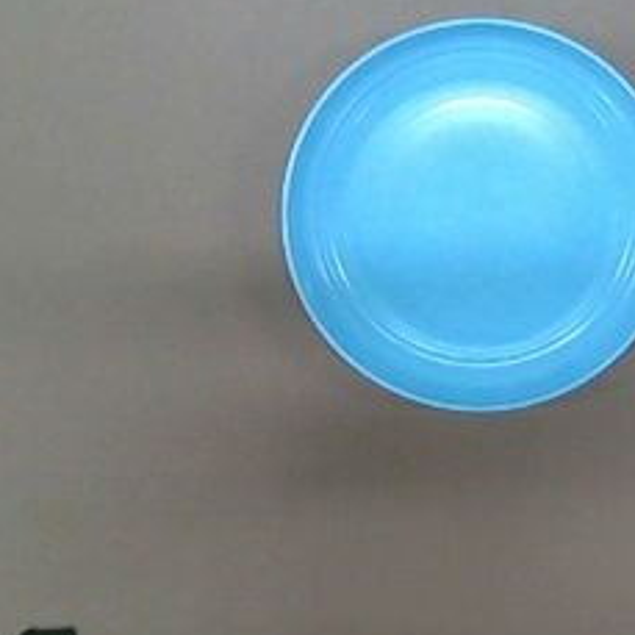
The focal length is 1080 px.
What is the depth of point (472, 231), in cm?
55.5
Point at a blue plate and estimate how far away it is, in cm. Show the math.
Location: (481, 206)
Opposite edges: (481, 20), (481, 409)
Span in pixels = 409 - 20 = 389 px
Physical span ≈ 19.6 cm
Distance from the camera = focal length · physical span / span in pixels = 1080 · 19.6 / 389 = 54.4 cm
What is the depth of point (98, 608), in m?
0.59
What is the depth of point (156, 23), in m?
0.54
